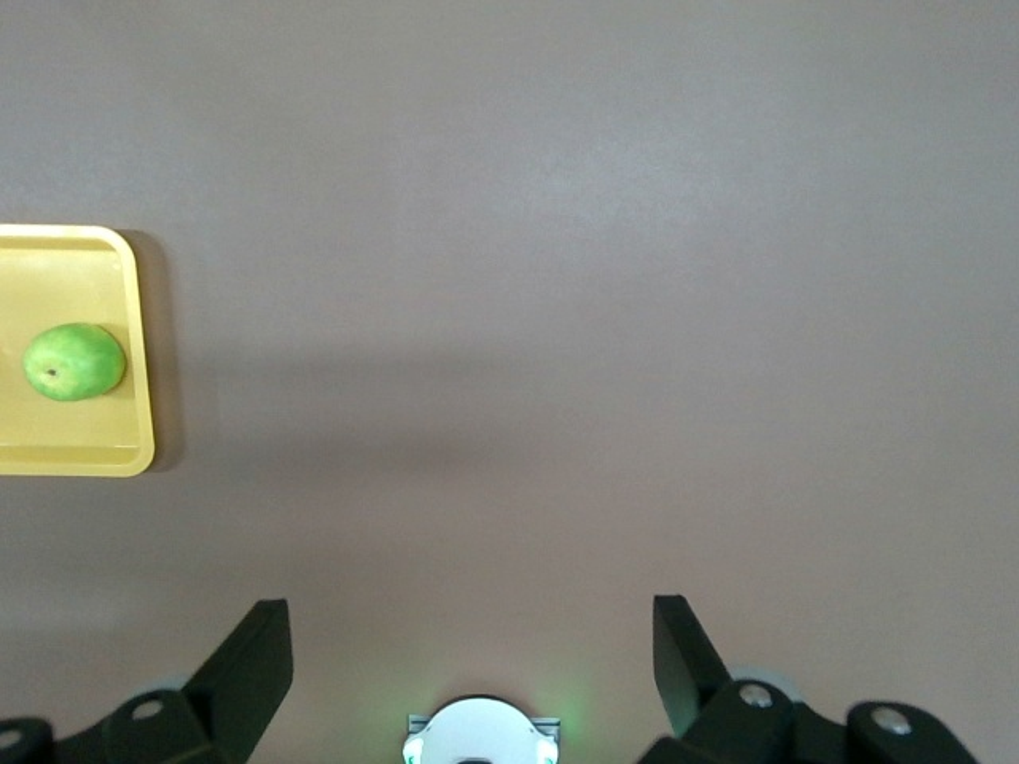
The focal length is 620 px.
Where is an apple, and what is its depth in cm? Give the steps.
Location: (72, 362)
Edge pixels: (67, 323), (80, 400)
Apparent span = √((80 − 67)² + (400 − 323)²) = 78 px
Real span ≈ 7.9 cm
Depth = focal length × real span ÷ apparent span = 620 × 7.9 ÷ 78 = 62.8 cm
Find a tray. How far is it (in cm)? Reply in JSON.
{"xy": [72, 449], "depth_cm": 68.7}
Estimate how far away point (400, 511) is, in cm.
69.8
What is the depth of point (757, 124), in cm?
60.5
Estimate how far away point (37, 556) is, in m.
0.720
